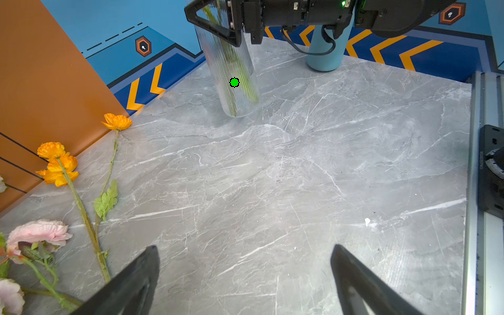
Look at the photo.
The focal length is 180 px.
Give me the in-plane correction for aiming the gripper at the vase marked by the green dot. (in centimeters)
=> Left by 1.6 cm; up by 5.3 cm.
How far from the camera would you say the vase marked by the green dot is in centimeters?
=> 32.2 cm.
